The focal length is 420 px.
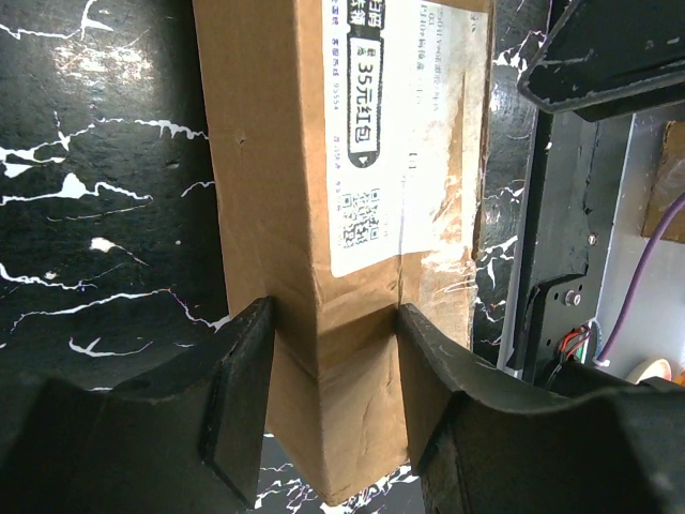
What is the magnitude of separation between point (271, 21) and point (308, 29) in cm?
1.2

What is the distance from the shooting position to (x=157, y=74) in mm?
144

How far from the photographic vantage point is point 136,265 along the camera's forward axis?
15.4 centimetres

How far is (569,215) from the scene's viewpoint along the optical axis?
13.00 inches

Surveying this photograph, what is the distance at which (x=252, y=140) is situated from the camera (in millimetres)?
123

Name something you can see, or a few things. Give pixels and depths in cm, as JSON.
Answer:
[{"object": "express box", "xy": [320, 161], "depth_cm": 10.7}]

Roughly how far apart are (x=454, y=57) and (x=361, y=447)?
13.1 centimetres

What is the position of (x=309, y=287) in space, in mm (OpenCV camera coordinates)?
(-10, 7, 117)

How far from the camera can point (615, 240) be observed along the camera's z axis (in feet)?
1.281

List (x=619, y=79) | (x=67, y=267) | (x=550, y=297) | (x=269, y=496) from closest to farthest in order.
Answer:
(x=619, y=79), (x=67, y=267), (x=269, y=496), (x=550, y=297)

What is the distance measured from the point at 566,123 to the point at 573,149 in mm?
23

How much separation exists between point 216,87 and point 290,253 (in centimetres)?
6.1

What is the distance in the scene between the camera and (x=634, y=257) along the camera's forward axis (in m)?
0.425

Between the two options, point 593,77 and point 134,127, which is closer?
point 593,77

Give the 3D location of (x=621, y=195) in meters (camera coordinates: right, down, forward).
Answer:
(0.251, -0.059, 0.374)

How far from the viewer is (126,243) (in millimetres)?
151

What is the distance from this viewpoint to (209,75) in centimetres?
13.6

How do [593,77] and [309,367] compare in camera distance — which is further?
[309,367]
